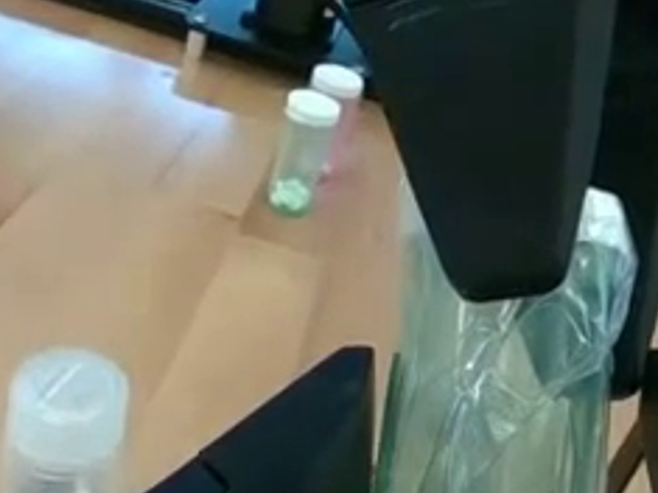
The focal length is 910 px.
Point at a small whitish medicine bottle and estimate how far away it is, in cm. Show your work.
Position in the image: (71, 387)
Opposite edges: (3, 449), (115, 460)
Apparent span = √((115 − 3)² + (460 − 449)²) = 113 px
True span ≈ 3.0 cm
Depth = focal length × true span / apparent span = 910 × 3.0 / 113 = 24.2 cm
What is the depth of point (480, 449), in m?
0.09
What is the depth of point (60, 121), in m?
0.49
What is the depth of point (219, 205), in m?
0.47
